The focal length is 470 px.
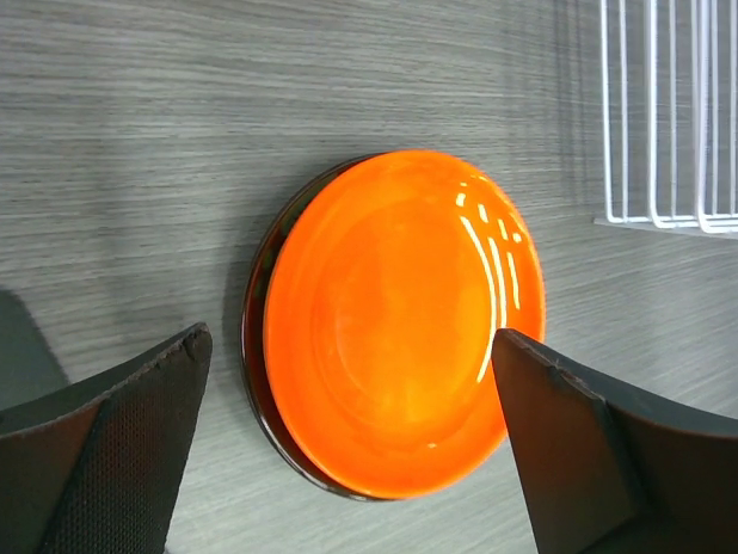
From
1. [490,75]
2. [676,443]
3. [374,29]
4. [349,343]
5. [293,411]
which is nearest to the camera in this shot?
[676,443]

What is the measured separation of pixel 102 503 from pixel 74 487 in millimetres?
11

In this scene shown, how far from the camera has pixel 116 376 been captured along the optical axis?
10.0 cm

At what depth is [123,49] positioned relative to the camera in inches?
6.83

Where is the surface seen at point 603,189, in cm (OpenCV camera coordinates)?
(16.0, -6.0, 31.8)

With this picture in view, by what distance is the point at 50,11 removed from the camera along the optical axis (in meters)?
0.162

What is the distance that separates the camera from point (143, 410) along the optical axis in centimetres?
10.1

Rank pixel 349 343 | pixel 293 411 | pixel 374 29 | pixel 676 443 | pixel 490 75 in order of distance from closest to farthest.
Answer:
1. pixel 676 443
2. pixel 293 411
3. pixel 349 343
4. pixel 374 29
5. pixel 490 75

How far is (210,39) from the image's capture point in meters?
0.189

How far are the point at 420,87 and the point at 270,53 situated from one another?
0.262 feet

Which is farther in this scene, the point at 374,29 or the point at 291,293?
the point at 374,29

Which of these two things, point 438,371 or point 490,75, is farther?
point 490,75

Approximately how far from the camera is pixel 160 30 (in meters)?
0.180

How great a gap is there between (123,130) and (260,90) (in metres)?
0.058

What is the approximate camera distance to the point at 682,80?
36.7 cm

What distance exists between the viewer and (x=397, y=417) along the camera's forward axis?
0.214 m

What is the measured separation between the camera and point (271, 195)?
202 millimetres

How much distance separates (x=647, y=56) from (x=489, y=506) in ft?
1.095

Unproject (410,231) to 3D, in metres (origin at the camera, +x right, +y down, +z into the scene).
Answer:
(0.019, -0.021, 0.218)

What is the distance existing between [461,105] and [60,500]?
0.244m

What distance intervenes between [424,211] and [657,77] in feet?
0.854

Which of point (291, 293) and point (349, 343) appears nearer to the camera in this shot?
point (291, 293)

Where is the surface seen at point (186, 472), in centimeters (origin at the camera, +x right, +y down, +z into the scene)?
(-7.3, 7.8, 18.5)
